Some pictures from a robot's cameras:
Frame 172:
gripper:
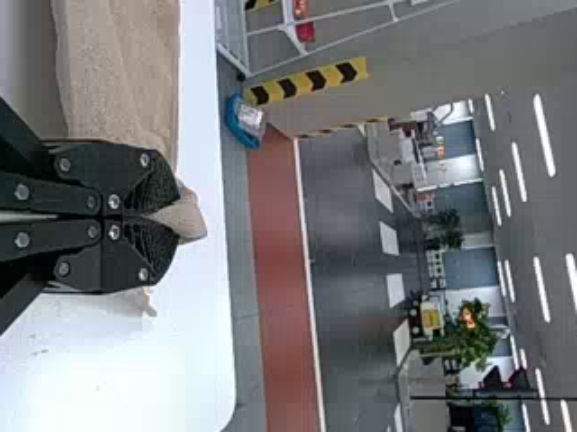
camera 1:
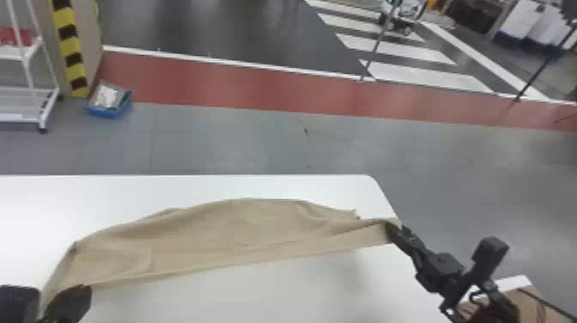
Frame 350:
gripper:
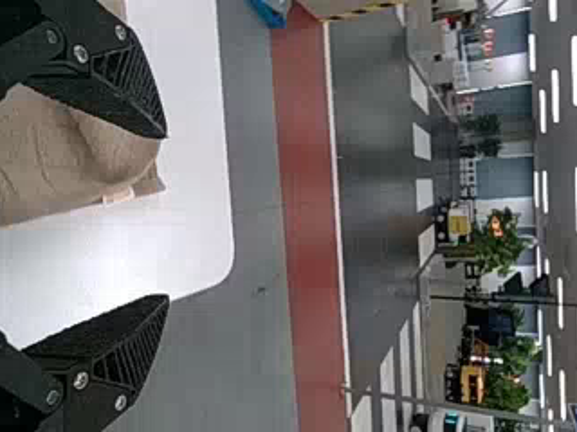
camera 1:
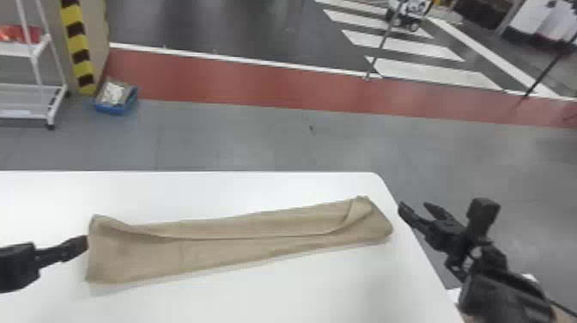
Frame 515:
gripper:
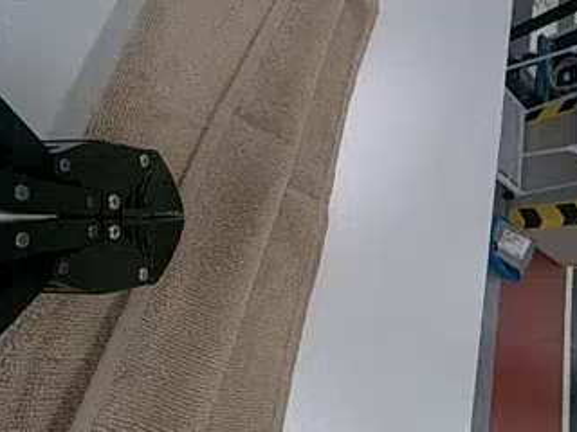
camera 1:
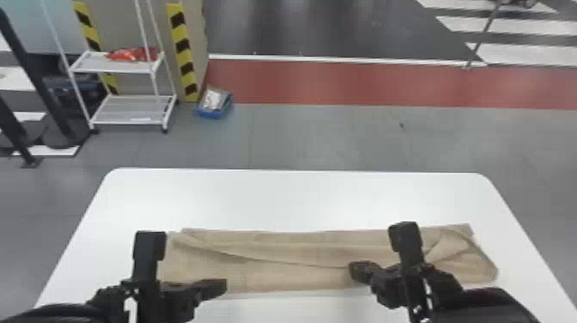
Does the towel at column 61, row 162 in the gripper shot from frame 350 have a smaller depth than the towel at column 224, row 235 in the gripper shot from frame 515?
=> no
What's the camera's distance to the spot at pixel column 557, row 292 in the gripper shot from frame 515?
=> about 7.8 ft
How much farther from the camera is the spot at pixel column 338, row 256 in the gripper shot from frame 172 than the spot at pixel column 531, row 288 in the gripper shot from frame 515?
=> 6.2 ft
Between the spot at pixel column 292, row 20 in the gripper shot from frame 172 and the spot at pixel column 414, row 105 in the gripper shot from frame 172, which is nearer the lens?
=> the spot at pixel column 292, row 20 in the gripper shot from frame 172
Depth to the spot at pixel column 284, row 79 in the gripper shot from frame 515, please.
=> about 0.8 ft
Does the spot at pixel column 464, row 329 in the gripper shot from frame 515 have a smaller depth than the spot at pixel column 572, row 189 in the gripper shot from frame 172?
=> yes
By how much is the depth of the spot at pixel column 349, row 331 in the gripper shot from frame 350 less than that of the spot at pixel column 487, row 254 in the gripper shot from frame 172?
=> 32.7 ft
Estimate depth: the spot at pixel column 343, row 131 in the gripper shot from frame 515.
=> about 1.0 ft
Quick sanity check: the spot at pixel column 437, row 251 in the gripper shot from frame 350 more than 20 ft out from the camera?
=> yes
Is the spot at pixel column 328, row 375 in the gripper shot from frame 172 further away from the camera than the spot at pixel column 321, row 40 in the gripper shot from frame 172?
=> yes
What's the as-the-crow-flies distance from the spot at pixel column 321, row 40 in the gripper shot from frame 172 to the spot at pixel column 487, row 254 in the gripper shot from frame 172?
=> about 42.6 ft
